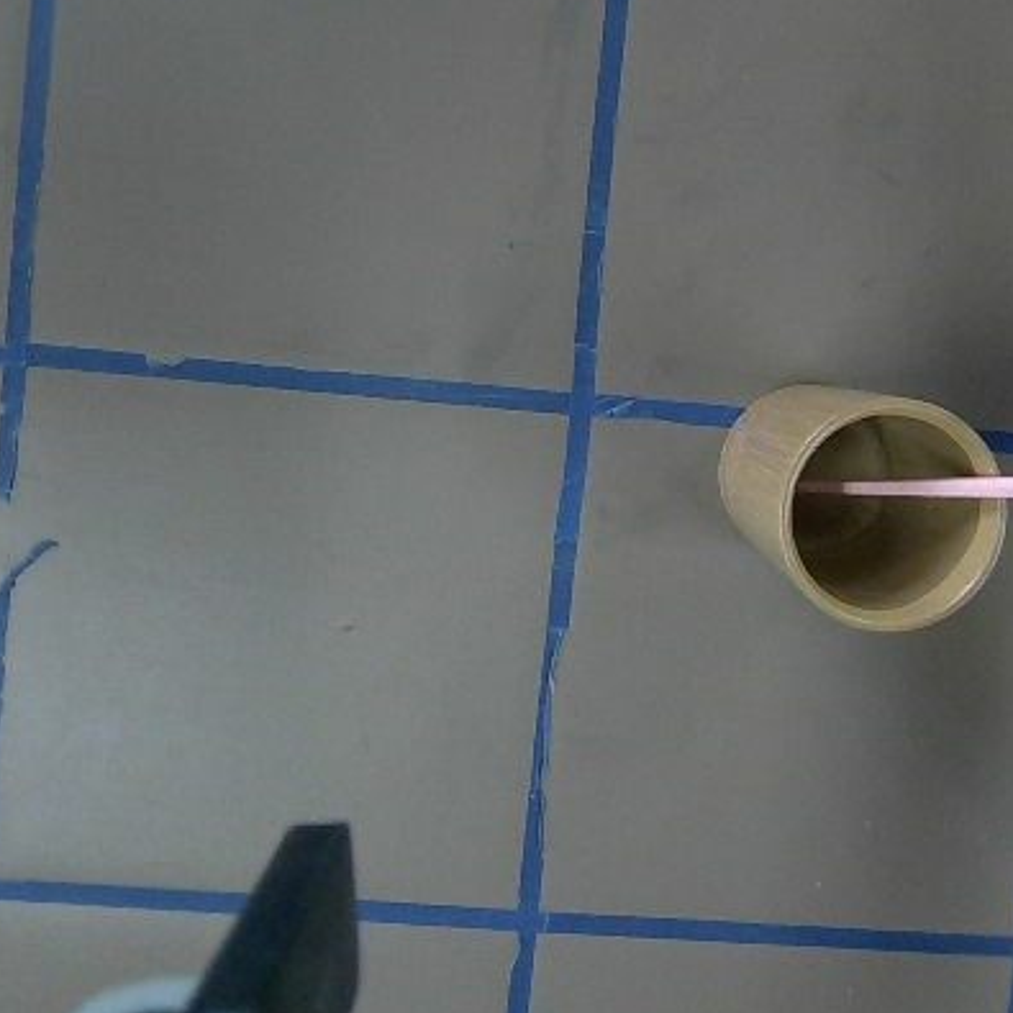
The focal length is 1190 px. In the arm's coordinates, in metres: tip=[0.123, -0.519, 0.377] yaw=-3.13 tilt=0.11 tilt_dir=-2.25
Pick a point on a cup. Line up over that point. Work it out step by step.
Cup: pixel (886, 562)
Spot straight below the gripper: (592, 534)
Gap right in the image ≈ 0.116 m
Gap up in the image ≈ -0.007 m
Image right, in the arm's axes = (cos(yaw), sin(yaw)) = (cos(-3.13), sin(-3.13)) = (-1.000, -0.012)
Image up, in the arm's axes = (-sin(yaw), cos(yaw)) = (0.012, -1.000)
Move = gap right * image right + gap up * image up = 0.116 * (-1.000, -0.012) + (-0.007) * (0.012, -1.000) = (-0.116, 0.006) m
Goal = tip + move = (0.123, -0.519) + (-0.116, 0.006) = (0.007, -0.513) m
Distance to move = sqrt((-0.116)^2 + 0.006^2) = 0.116 m
Lined up before moving (within 0.02 m)? 0.116 >= 0.02, so no
